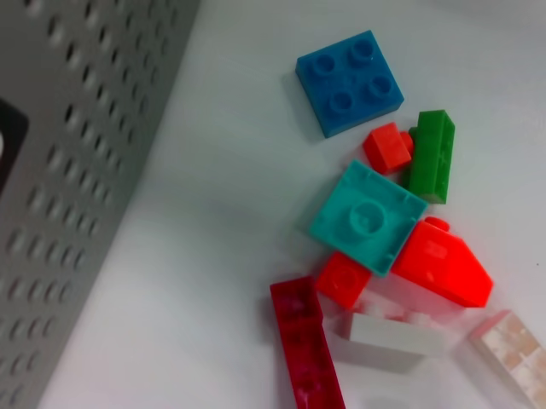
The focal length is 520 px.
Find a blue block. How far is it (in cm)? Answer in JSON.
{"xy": [347, 81], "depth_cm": 19.3}
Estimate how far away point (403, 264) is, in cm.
17.8
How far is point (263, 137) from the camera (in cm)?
19.7
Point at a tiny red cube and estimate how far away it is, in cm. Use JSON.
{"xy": [387, 146], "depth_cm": 18.5}
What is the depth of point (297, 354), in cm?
17.7
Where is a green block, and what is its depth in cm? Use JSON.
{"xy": [432, 140], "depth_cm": 18.5}
